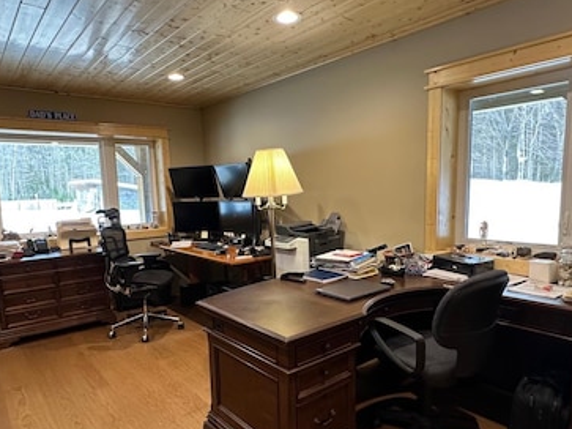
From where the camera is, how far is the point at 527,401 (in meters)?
2.07

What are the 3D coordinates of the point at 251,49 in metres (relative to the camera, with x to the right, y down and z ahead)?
(-0.28, -1.26, 3.32)

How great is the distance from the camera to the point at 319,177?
3.89m

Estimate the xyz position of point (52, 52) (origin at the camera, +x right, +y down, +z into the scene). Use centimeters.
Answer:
(-179, -122, 320)

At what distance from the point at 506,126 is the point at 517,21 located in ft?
2.06

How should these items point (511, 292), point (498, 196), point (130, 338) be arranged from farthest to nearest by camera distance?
point (130, 338) → point (498, 196) → point (511, 292)

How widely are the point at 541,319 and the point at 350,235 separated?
5.78 ft

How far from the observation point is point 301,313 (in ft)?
6.38

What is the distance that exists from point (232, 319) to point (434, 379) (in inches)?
39.0

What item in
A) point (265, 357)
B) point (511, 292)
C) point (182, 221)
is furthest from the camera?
point (182, 221)

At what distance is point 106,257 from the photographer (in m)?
4.05

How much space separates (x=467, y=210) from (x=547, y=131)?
0.70 metres

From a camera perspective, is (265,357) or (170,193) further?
(170,193)

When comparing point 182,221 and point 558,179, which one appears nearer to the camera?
point 558,179

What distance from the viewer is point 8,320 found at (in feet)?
11.9

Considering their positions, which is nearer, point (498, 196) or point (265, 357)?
point (265, 357)

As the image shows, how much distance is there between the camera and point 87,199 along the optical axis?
15.7 feet

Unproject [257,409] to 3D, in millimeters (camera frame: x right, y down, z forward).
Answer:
(-138, 925, 1880)

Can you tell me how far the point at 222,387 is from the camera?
6.97ft

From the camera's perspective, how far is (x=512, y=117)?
281 centimetres

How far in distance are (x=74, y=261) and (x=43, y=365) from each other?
1097 millimetres

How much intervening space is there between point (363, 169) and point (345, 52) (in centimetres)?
94

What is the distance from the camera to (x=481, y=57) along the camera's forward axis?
2690 millimetres
